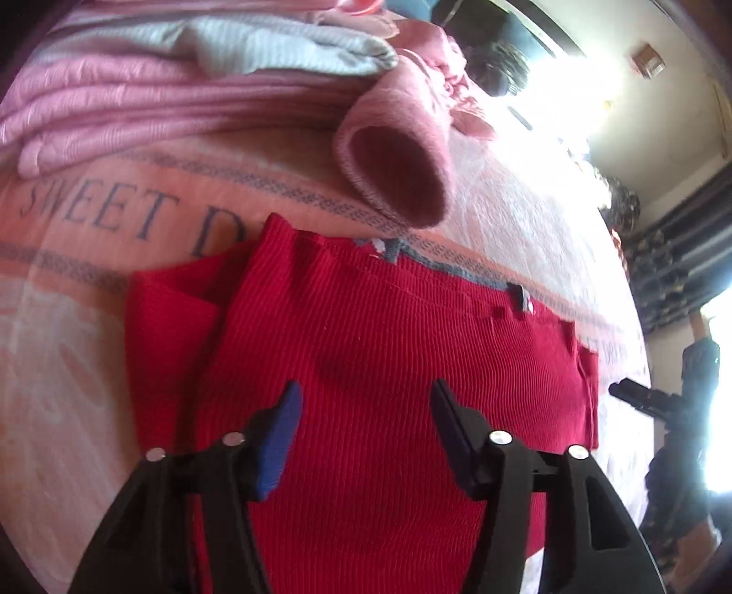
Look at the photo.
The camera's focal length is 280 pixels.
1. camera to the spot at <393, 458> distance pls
153 millimetres
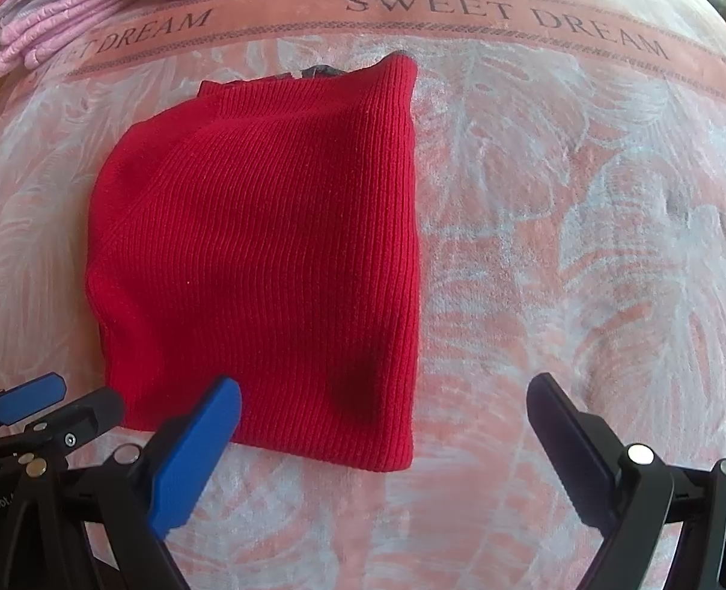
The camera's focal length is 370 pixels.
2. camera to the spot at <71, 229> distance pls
263 millimetres
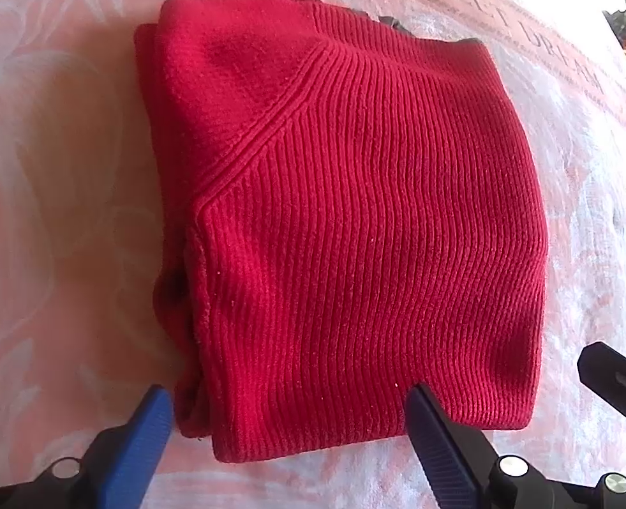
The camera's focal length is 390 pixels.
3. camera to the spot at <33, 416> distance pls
131 millimetres
